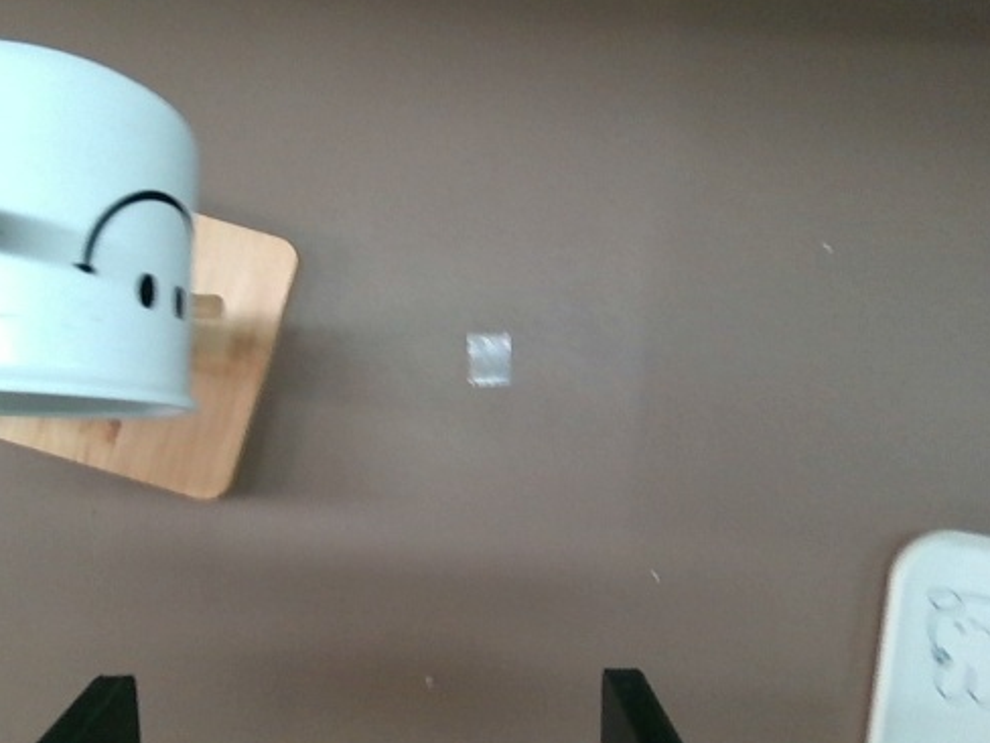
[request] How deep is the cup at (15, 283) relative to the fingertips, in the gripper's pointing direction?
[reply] About 2.7 cm
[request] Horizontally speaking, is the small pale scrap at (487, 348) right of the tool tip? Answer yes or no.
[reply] Yes
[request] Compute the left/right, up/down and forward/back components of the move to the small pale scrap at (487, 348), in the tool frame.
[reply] 4.8 cm right, 6.1 cm up, 31.7 cm forward
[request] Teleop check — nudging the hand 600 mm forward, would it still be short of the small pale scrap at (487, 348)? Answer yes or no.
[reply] No
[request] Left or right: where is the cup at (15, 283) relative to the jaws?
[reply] Left
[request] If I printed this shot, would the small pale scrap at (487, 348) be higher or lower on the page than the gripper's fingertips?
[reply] Higher
